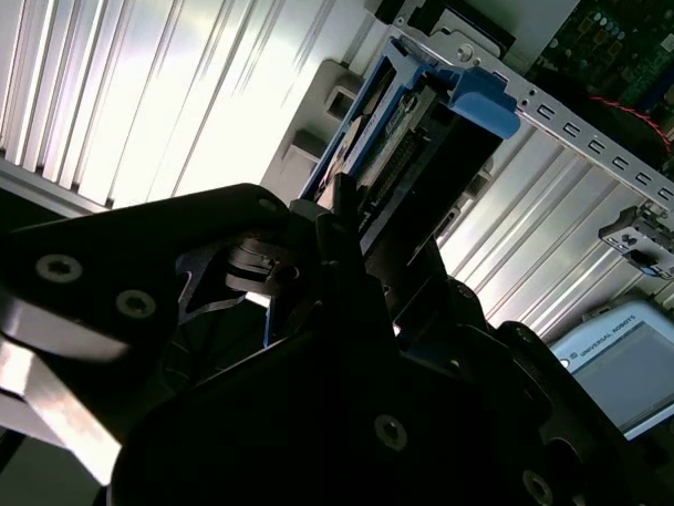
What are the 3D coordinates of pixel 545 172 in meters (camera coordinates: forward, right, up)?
(0.472, 0.227, 0.088)

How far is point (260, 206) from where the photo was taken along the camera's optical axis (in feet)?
0.365

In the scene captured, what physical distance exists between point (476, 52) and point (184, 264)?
0.765 feet

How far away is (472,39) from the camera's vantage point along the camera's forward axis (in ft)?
0.826

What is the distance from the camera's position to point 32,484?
1469mm

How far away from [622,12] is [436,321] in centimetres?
40.7

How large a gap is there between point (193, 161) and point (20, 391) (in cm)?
43.3

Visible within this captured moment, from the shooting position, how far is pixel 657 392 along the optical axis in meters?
0.604

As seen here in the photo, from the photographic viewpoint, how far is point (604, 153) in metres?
0.282

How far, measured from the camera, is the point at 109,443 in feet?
0.205

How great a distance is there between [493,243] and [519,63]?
28.0cm

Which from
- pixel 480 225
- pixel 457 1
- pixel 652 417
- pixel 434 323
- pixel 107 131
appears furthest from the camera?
pixel 652 417

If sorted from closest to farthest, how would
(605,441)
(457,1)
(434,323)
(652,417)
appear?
(605,441)
(434,323)
(457,1)
(652,417)

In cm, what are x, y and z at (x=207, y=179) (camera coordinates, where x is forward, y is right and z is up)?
(48.4, -14.3, 8.1)

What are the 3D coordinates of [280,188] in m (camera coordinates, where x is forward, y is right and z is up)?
(0.480, -0.062, 0.070)

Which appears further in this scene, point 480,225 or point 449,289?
point 480,225

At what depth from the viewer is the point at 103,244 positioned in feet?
0.256

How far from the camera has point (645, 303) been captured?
52.4 centimetres

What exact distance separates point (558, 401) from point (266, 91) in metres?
0.402

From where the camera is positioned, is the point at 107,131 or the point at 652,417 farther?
the point at 652,417

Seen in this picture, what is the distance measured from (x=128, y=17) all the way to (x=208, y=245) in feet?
1.354

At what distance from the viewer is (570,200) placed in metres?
0.489
